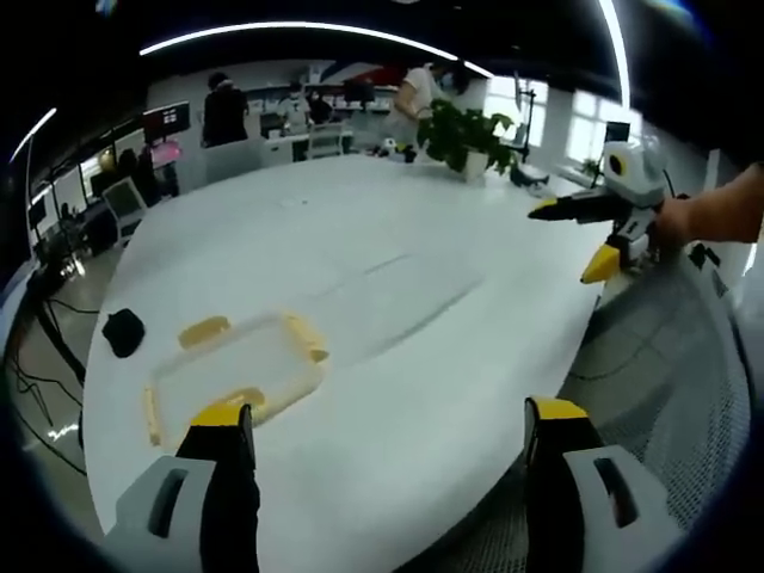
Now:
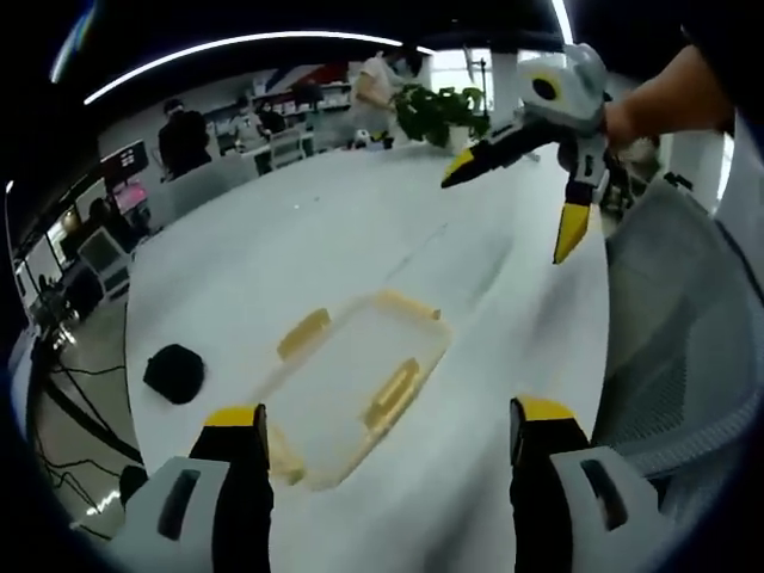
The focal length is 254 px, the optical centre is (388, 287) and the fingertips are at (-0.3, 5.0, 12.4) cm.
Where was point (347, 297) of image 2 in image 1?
[263, 308]
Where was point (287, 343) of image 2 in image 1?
[186, 335]
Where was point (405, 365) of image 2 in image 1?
[244, 391]
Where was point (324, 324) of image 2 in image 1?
[224, 328]
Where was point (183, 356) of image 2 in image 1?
[131, 321]
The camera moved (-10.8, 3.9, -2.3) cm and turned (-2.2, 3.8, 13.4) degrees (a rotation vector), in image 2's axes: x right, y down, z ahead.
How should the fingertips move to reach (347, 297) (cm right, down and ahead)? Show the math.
Same point in image 1: (263, 308)
Lens distortion: too large to triangulate
Depth by eye ≈ 28.4 cm
Right of the camera = (x - centre x) · depth / focal length = (347 - 388) · 28.4 / 254 = -4.6 cm
Down from the camera = (y - centre y) · depth / focal length = (297 - 287) · 28.4 / 254 = 1.1 cm
Offset = (right, down, depth) - fingertips = (-4.6, 1.1, 28.4) - (-0.3, 5.0, 12.4) = (-4.3, -3.9, 16.0) cm
If I closed now, would that point be between the fingertips? no
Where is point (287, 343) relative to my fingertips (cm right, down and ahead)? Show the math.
Same point in image 1: (186, 335)
Lens distortion: too large to triangulate
Depth by eye ≈ 20.0 cm
Right of the camera ≈ -8.6 cm
Down from the camera ≈ 4.7 cm
Offset = (right, down, depth) - fingertips = (-8.6, 4.7, 20.0) - (-0.3, 5.0, 12.4) = (-8.3, -0.3, 7.6) cm
If I closed now, would that point be between the fingertips? no
